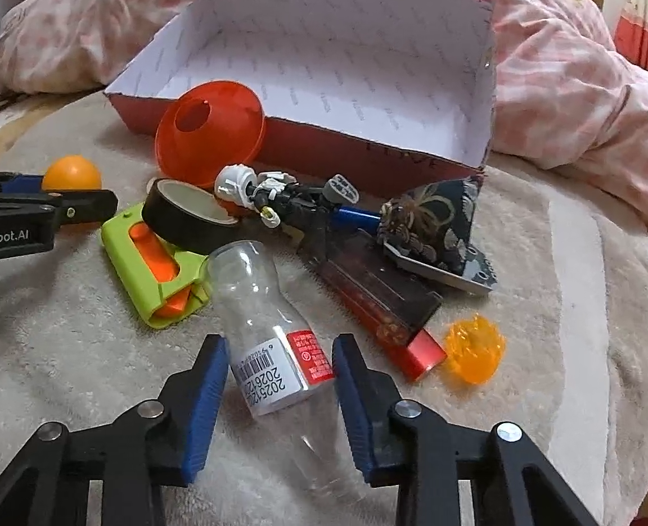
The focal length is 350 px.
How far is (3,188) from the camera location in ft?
0.438

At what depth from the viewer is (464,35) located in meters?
0.228

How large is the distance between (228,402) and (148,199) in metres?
0.097

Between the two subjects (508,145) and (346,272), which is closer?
(346,272)

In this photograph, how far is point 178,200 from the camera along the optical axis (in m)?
0.143

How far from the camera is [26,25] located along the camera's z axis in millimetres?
263

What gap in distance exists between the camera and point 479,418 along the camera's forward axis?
12.5 centimetres

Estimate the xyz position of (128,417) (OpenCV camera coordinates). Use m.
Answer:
(-0.045, 0.038, 0.067)

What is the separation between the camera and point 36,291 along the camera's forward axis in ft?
0.440

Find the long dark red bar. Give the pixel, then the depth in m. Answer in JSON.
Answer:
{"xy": [420, 355], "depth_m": 0.132}

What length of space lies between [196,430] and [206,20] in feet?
1.227

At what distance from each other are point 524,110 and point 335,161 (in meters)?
0.184

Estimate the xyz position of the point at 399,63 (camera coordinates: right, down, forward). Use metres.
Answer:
(0.072, -0.176, 0.268)

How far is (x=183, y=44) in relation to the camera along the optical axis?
272mm

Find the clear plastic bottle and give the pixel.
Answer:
[270,327]

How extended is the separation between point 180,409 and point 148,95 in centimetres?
29.4

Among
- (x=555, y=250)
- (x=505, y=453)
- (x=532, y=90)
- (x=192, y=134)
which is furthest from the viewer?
(x=532, y=90)

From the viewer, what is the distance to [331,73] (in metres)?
0.265

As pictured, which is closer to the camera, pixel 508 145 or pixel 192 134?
pixel 192 134
